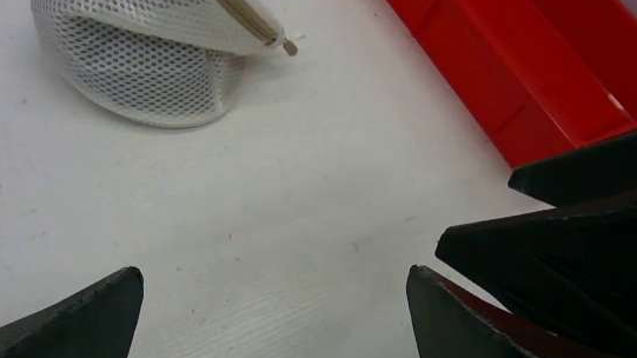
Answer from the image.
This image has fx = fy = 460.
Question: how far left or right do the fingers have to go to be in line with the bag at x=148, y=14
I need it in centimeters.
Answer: left 9.2 centimeters

